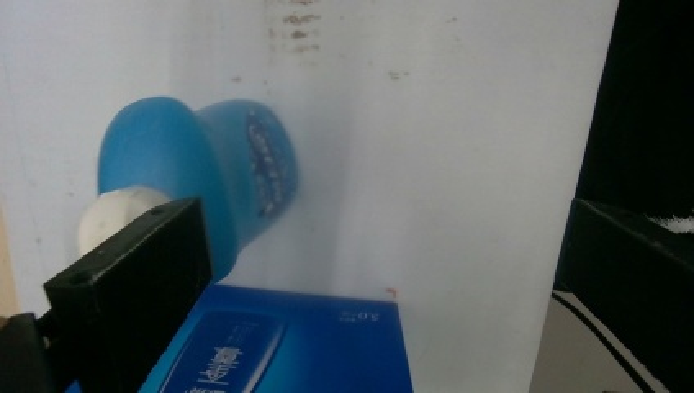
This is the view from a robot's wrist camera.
Measured in 3D, the distance from point (405, 28) to point (506, 329) is 28.1 cm.
The actual distance between the blue bottle at (221, 176) and point (562, 231) is close to 28.9 cm.
The distance from the camera to the blue bottle at (221, 176) is 15.3 cm.
